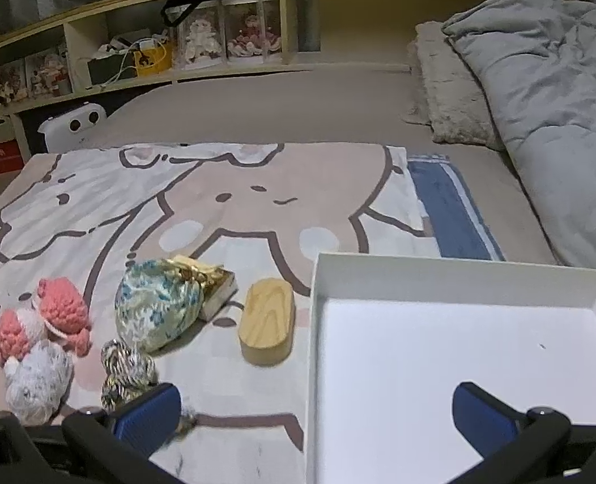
Work out how far the surface at (450, 78) is from the camera's viewpoint. Answer in inches. -> approximately 30.3 inches
how much behind the surface at (72, 481) is the white box at pixel (476, 342)
Answer in inches. -> approximately 11.3 inches
Tell me how far into the scene the surface at (161, 94) sits, measured from the camera. Answer in inches. -> approximately 41.7 inches
The surface at (490, 44) and the surface at (98, 262): which is further from the camera? -> the surface at (490, 44)
How far apart are the white box at pixel (476, 342) and the surface at (98, 262) in real space, point to point, in inches? -> approximately 16.4 inches
Can you tell how far the surface at (533, 395) is from the camera, in inches? -> approximately 11.3 inches
Estimate depth: the surface at (501, 369). Answer in inches. -> approximately 12.3 inches
